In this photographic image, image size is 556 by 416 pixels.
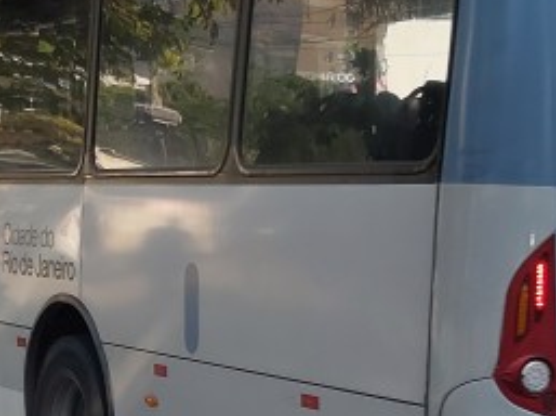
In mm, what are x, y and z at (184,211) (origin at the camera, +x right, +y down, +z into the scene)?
(-403, 13, 8062)

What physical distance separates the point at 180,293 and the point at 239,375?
0.70 meters

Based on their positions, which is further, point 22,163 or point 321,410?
point 22,163

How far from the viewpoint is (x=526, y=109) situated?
6.01 metres

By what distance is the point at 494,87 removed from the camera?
19.8ft

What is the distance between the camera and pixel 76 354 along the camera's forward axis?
9200mm

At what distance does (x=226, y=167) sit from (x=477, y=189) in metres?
1.86

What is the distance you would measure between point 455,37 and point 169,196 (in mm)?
2349

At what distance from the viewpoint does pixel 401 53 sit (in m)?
6.51

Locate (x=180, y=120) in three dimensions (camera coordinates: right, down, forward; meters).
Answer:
(-0.43, -0.39, 8.23)

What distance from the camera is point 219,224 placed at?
7.71m

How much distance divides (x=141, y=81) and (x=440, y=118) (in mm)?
2704

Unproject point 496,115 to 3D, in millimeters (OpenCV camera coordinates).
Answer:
(719, -302, 6038)

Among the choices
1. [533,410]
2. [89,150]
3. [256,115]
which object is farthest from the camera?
[89,150]

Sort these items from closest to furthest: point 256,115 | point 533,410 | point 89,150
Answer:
point 533,410 < point 256,115 < point 89,150

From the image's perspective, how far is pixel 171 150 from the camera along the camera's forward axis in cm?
825

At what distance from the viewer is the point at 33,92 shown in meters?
9.98

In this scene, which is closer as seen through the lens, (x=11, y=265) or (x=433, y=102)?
(x=433, y=102)

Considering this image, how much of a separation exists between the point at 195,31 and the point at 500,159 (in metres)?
2.45

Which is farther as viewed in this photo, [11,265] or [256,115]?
[11,265]

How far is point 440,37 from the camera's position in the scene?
20.7ft

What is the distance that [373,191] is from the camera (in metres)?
6.60

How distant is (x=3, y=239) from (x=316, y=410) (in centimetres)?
374
